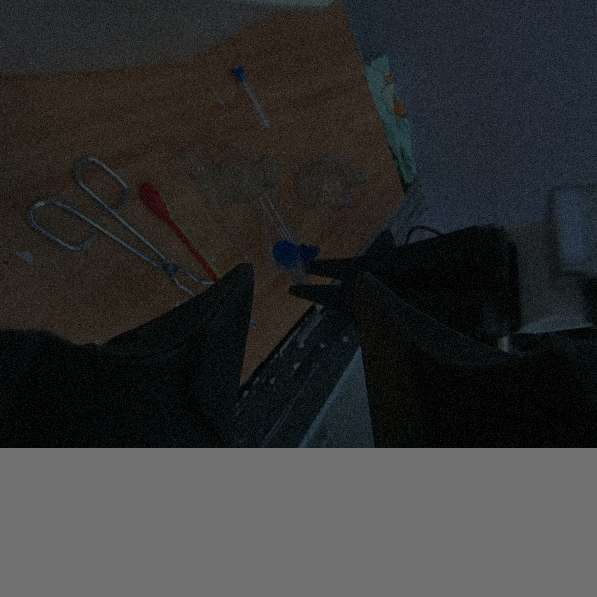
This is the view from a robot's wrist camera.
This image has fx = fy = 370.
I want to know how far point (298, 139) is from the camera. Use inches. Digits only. 20.6
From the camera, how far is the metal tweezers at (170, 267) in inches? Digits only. 13.7
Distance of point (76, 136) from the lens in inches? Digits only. 11.8
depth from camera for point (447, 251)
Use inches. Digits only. 8.2
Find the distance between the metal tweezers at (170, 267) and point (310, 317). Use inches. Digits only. 8.8
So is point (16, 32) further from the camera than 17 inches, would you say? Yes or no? No
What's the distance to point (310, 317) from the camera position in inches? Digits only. 19.8
